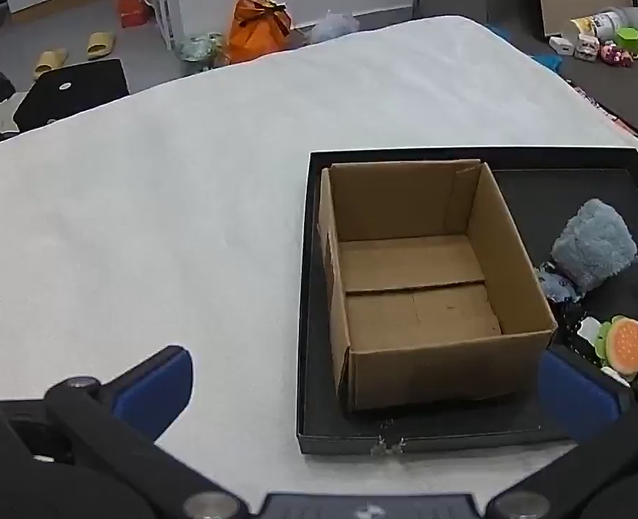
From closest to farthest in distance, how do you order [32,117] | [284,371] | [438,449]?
[438,449], [284,371], [32,117]

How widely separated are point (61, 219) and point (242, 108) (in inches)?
11.22

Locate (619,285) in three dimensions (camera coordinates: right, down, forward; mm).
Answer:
(288, 29, 456)

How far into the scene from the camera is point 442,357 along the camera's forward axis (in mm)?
332

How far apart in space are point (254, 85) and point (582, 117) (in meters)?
0.463

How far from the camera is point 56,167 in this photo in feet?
2.126

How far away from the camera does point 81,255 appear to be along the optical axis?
0.536 metres

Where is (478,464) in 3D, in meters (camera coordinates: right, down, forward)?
(0.115, 0.154, 0.363)

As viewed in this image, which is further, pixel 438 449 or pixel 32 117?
pixel 32 117

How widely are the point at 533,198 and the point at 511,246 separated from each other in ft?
0.577

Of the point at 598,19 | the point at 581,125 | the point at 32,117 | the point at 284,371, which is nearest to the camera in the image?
the point at 284,371

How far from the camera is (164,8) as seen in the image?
1.682 meters

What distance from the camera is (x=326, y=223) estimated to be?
0.412m

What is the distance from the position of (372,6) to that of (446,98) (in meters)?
1.237

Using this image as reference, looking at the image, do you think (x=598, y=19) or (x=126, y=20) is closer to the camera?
(x=598, y=19)

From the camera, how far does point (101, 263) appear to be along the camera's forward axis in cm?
52.5

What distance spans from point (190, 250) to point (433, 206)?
0.797ft

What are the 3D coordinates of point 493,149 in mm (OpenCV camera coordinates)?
(189, -119, 552)

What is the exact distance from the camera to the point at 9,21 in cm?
223.9

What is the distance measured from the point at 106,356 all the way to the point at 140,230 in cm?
15.8

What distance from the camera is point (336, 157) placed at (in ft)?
1.857

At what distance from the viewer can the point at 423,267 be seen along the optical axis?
0.478 metres

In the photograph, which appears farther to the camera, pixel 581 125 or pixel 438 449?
pixel 581 125
